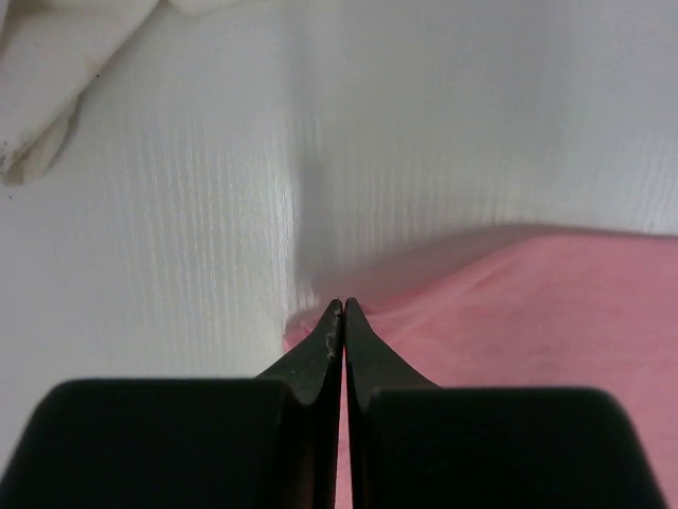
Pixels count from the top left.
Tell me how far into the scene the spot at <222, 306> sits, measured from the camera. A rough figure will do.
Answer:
approximately 174 mm
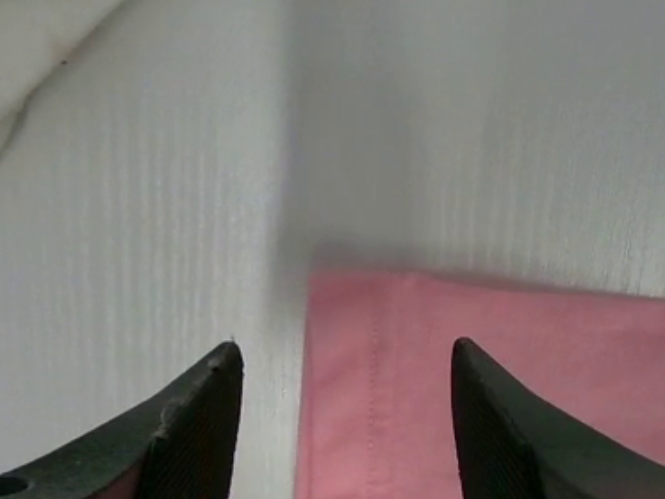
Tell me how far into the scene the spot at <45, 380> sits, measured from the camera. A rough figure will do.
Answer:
approximately 201 mm
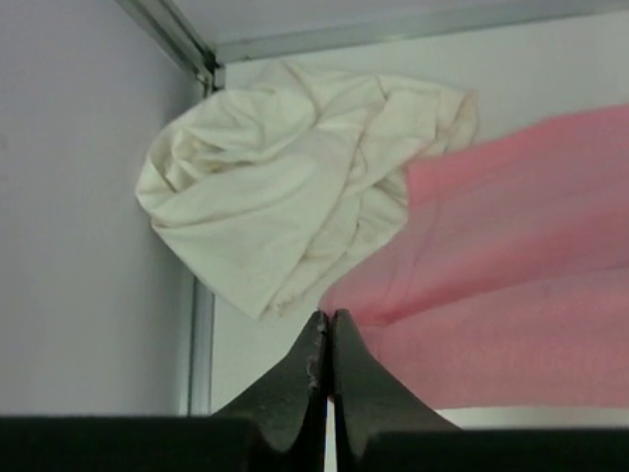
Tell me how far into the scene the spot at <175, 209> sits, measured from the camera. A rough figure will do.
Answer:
approximately 524 mm
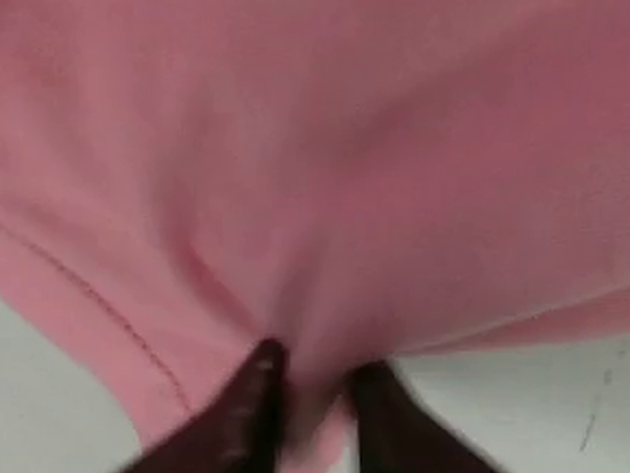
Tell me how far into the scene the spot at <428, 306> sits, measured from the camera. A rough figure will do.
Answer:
approximately 123 mm
